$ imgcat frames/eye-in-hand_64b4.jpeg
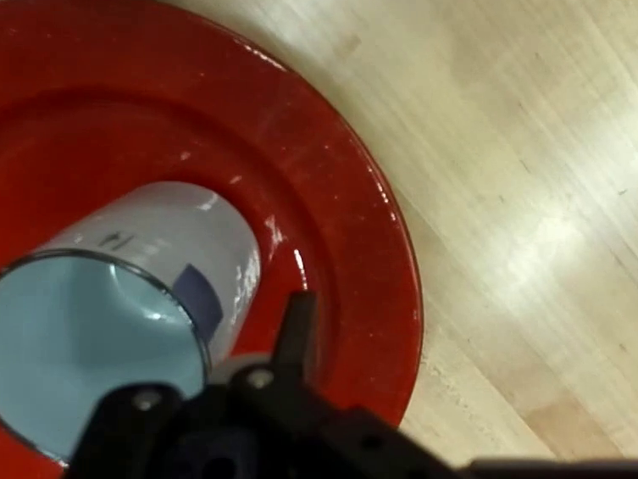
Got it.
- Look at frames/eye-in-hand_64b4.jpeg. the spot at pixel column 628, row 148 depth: 9 inches
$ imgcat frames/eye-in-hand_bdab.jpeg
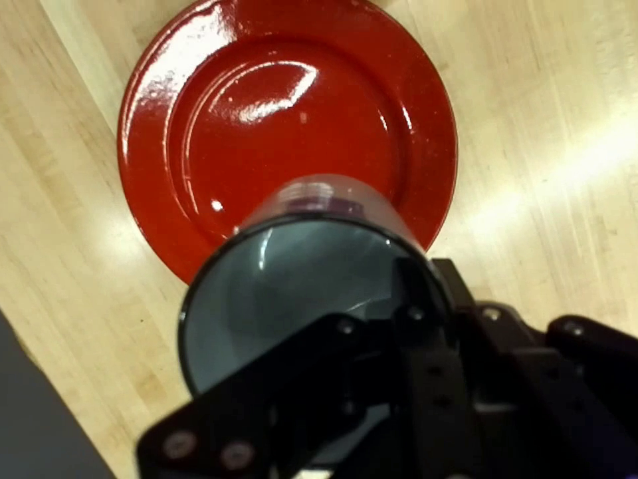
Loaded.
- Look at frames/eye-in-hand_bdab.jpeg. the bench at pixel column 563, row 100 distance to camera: 15 inches
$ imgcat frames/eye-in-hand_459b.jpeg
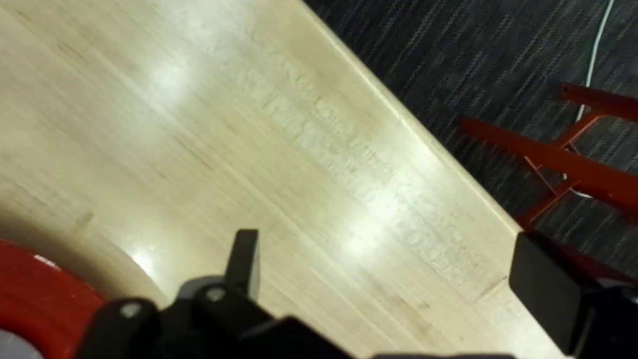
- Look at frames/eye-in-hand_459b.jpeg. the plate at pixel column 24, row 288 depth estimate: 9 inches
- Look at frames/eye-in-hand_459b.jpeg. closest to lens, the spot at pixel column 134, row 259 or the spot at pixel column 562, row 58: the spot at pixel column 134, row 259
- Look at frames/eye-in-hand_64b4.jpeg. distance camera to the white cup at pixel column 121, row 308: 11 inches
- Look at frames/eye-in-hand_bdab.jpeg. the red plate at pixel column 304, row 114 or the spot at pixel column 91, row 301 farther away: the spot at pixel column 91, row 301
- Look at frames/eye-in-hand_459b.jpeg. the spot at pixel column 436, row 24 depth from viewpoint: 48 inches
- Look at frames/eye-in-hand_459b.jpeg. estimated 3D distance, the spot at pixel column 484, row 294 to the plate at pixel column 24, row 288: 10 inches
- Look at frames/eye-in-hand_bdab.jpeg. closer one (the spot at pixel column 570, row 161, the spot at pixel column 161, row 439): the spot at pixel column 161, row 439
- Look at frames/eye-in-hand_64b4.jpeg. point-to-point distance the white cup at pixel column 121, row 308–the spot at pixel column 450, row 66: 7 inches
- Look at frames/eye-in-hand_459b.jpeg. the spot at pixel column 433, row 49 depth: 49 inches
